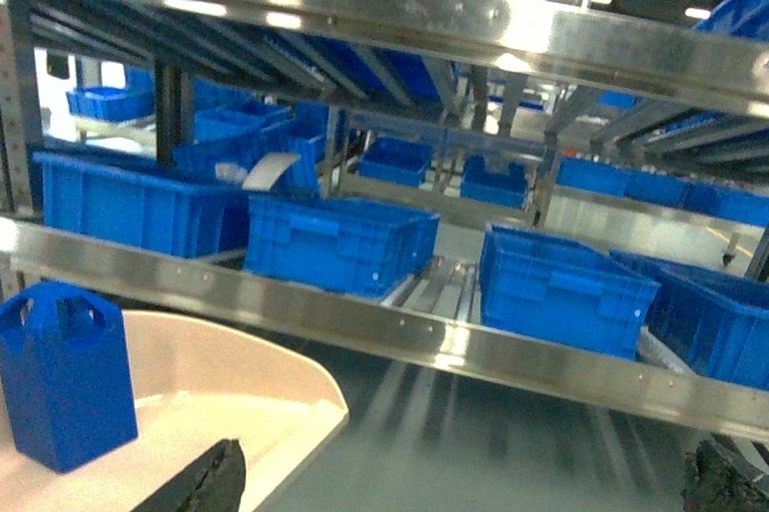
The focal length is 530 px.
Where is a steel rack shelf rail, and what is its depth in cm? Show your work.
Position in the image: (415, 339)
Opposite edges: (401, 359), (412, 313)
Size in the image = √((412 − 401)² + (359 − 313)²) = 47 px
True size ≈ 9.3 cm
Depth = focal length × true size / size in the image = 530 × 9.3 / 47 = 104.9 cm
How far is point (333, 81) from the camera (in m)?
1.71
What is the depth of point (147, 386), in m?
0.33
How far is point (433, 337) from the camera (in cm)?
102.7
